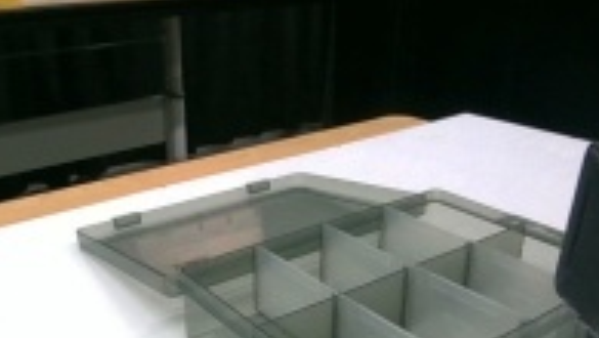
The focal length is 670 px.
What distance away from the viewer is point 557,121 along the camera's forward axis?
3.810 feet

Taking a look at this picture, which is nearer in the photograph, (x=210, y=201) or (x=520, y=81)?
(x=210, y=201)

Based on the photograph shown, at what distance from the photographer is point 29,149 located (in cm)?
179.4

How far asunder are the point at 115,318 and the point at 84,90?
194.2cm

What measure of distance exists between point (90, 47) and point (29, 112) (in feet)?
0.957

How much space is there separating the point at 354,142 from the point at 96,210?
296 millimetres

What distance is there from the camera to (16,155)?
178.2 centimetres

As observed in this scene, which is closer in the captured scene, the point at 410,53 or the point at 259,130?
the point at 410,53

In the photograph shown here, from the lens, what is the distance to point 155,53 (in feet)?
7.438

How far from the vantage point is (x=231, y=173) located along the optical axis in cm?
60.8

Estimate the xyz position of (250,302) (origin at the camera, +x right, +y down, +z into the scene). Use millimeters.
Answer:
(-27, 71, 353)

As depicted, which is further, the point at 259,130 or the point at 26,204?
the point at 259,130

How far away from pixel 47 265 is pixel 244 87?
208.4 centimetres

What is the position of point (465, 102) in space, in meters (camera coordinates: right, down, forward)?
(0.306, -0.124, 1.326)

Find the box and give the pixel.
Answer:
[382,318]

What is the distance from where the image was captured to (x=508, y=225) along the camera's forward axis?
40.5 cm

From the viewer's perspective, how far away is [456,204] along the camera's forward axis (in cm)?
43.4

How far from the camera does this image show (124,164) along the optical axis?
2046 millimetres
